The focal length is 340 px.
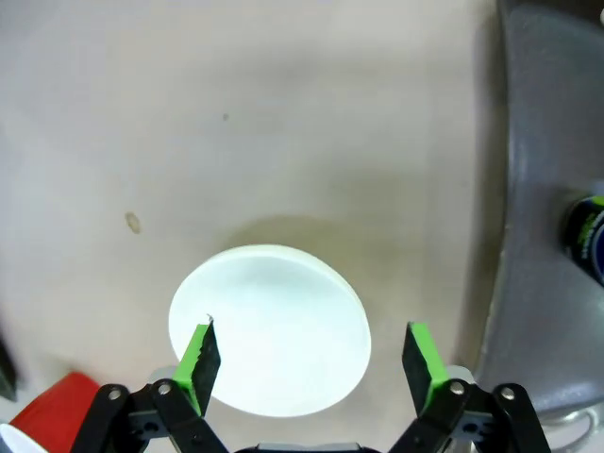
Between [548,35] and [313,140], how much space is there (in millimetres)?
169

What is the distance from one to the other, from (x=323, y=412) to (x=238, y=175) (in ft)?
0.657

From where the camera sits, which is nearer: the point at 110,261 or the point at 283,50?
the point at 283,50

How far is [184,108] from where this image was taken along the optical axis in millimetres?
192

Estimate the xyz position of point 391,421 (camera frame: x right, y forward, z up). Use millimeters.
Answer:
(72, 257, -160)

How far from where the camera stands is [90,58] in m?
0.184

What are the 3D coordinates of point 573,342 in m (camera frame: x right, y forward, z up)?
(0.224, 0.216, -0.091)

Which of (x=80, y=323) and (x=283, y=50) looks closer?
(x=283, y=50)

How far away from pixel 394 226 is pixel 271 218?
0.075 metres

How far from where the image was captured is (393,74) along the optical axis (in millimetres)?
175

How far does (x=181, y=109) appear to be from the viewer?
192mm

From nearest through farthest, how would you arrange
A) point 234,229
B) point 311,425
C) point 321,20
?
1. point 321,20
2. point 234,229
3. point 311,425

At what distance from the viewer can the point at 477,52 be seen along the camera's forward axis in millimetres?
164

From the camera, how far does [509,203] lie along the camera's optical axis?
0.188 m

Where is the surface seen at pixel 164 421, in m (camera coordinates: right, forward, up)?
(-0.042, 0.084, -0.055)

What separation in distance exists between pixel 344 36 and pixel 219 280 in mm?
150

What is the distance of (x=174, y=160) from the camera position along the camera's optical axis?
0.666 ft

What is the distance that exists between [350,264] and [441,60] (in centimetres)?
13.6

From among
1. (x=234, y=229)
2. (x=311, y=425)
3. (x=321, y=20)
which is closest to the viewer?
(x=321, y=20)

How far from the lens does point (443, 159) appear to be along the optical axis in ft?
0.614

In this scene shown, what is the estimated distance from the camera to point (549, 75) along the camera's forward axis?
0.158m

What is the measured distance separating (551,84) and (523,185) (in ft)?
0.227

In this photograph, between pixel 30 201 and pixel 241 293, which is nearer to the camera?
pixel 241 293
